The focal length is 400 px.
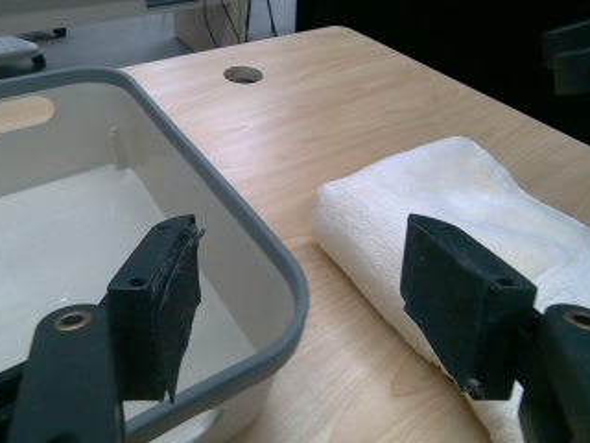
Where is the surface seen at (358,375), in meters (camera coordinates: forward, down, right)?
(0.239, 0.090, 0.037)

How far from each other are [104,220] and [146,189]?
0.146ft

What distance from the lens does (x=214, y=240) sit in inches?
9.30

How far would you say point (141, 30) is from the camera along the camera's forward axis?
196.2 centimetres

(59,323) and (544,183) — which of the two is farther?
(544,183)

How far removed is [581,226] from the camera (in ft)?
0.95

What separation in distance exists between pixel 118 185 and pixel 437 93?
40.3 cm

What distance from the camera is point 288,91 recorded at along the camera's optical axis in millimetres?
481

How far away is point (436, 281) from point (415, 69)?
0.54m

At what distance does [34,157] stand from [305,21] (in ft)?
4.42

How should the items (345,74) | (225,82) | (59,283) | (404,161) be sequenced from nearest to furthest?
(59,283) < (404,161) < (225,82) < (345,74)

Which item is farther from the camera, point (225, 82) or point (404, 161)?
point (225, 82)

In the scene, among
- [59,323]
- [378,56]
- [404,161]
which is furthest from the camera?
[378,56]

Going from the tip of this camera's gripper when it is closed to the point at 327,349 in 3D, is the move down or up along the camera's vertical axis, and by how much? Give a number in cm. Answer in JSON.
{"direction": "down", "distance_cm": 7.1}

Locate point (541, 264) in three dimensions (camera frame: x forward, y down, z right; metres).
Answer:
(0.251, 0.026, 0.146)

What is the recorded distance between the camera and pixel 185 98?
0.44 metres

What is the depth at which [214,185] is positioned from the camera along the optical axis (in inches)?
8.46

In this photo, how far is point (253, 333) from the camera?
230mm

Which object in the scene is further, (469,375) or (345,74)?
(345,74)

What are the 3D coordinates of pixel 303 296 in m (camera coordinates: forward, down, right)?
(0.164, 0.030, 0.003)

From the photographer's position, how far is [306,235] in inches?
12.37

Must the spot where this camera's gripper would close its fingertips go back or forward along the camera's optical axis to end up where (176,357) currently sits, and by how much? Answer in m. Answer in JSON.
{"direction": "back", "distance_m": 0.034}

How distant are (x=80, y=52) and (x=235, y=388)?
79.38 inches

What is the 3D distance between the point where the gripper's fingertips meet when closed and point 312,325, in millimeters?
156

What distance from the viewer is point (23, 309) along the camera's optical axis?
0.23 metres

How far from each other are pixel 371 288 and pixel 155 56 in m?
1.85

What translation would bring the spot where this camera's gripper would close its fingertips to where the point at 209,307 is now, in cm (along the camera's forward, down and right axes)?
(13.9, 4.7, -5.5)
